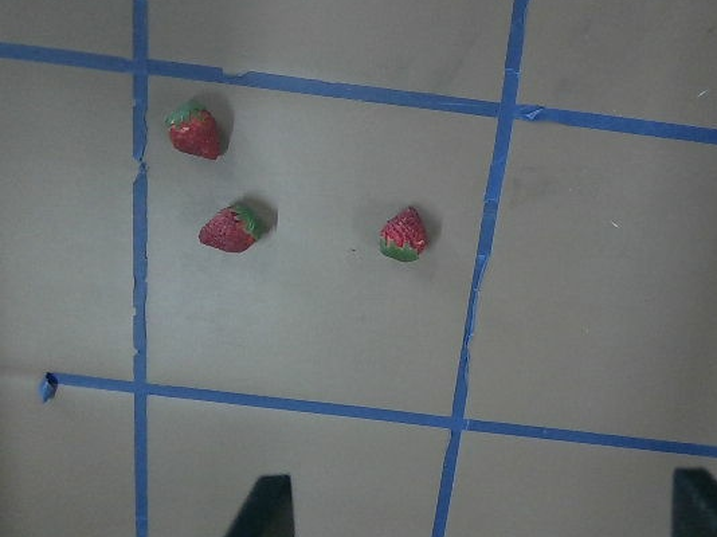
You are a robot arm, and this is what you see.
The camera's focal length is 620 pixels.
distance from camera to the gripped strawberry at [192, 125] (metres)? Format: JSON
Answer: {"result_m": 0.390}
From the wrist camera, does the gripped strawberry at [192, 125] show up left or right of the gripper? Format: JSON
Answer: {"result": "left"}
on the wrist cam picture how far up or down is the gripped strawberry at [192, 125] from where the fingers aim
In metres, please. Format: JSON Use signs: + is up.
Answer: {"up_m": 0.119}
